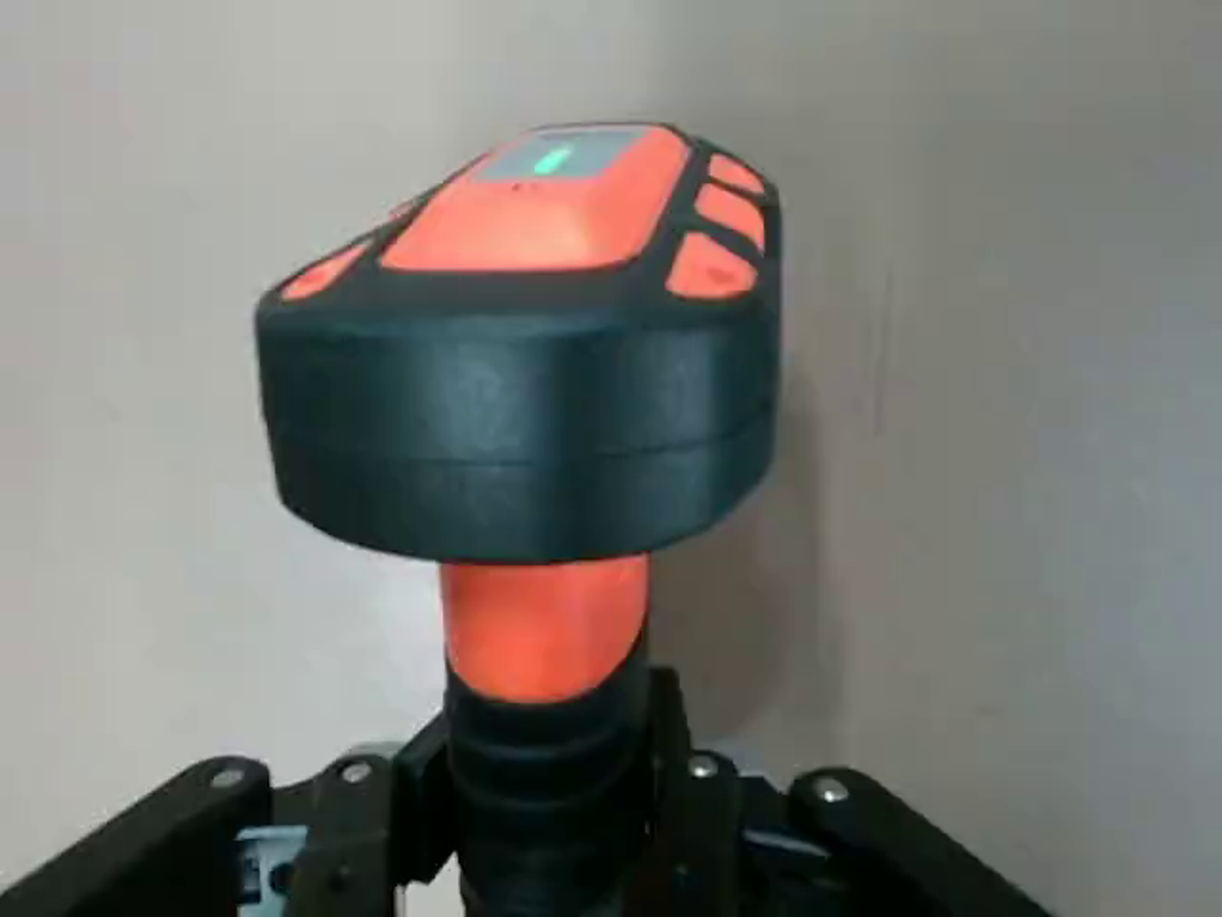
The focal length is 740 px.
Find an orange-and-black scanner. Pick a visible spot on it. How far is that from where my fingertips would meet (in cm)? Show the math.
Where the fingertips would meet: pixel (575, 709), depth ≈ 15.6 cm
Orange-and-black scanner: pixel (520, 383), depth ≈ 7.4 cm
Ahead = object depth − fingertip depth = 7.4 − 15.6 = -8.2 cm
Right of the fingertips ≈ -0.1 cm
Down from the fingertips ≈ -5.9 cm
Straight-line distance = √(ahead² + right² + down²) = √((-8.2)² + (-0.1)² + (-5.9)²) = 10.1 cm
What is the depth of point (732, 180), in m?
0.126
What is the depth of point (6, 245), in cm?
21.5
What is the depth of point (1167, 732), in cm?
21.1
